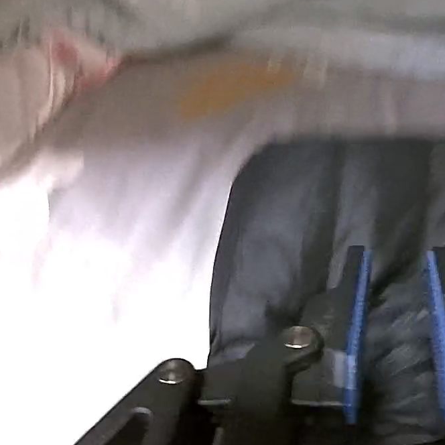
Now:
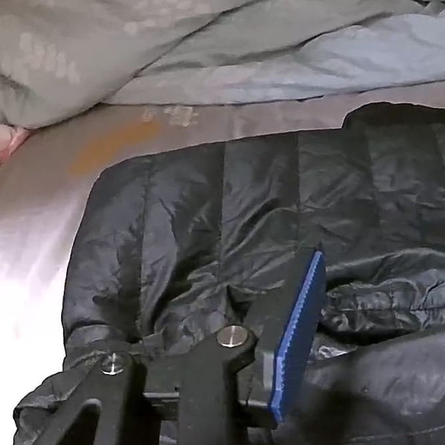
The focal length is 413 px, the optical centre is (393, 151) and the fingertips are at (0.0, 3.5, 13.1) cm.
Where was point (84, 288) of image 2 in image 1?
[249, 298]
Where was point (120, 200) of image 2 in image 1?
[295, 191]
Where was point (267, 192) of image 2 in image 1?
out of view
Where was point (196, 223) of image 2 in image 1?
[398, 236]
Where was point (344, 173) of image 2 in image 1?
out of view
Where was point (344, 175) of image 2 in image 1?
out of view
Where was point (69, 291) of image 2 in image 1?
[223, 297]
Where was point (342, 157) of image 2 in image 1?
out of view
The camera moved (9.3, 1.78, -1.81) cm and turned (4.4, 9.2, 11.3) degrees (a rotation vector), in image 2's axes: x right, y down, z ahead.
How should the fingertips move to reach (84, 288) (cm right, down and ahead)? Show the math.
Same point in image 1: (249, 298)
Lens distortion: too large to triangulate
Depth ≈ 16.9 cm
Right of the camera ≈ -16.8 cm
Down from the camera ≈ 7.5 cm
Offset = (right, down, depth) - fingertips = (-16.8, 7.5, 16.9) - (0.0, 3.5, 13.1) = (-16.8, 4.0, 3.8) cm
Is that point where the fingertips would close? no
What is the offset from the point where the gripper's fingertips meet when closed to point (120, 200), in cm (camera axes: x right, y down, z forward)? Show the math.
Same point in image 1: (295, 191)
Lens distortion: too large to triangulate
Depth ≈ 21.2 cm
Right of the camera ≈ -16.7 cm
Down from the camera ≈ 3.0 cm
Offset = (right, down, depth) - fingertips = (-16.7, 3.0, 21.2) - (0.0, 3.5, 13.1) = (-16.7, -0.5, 8.1) cm
Is that point where the fingertips would close? no
